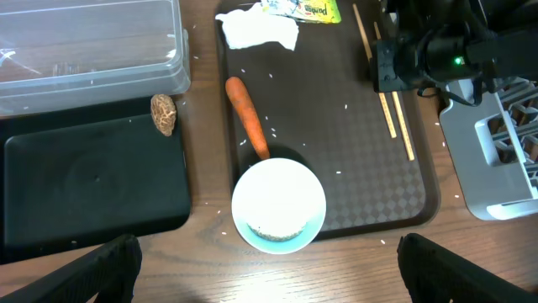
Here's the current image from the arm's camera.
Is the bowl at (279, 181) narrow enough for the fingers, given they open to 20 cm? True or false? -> true
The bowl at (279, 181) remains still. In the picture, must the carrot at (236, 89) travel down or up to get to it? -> down
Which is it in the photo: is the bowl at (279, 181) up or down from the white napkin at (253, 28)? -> down
